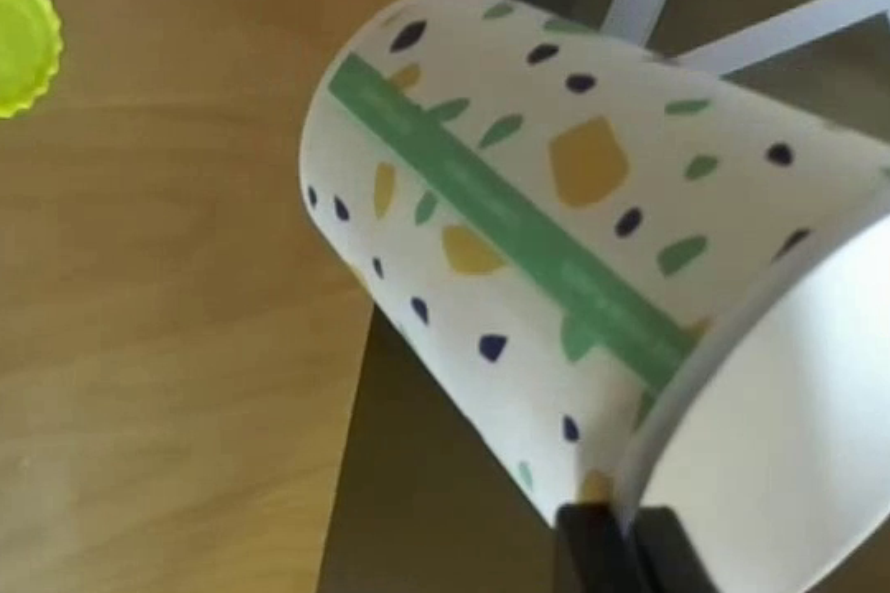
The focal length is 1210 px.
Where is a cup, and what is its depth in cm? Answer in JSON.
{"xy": [697, 292], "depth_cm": 15.6}
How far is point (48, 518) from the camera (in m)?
0.36
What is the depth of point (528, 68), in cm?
19.9
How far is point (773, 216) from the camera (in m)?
0.16
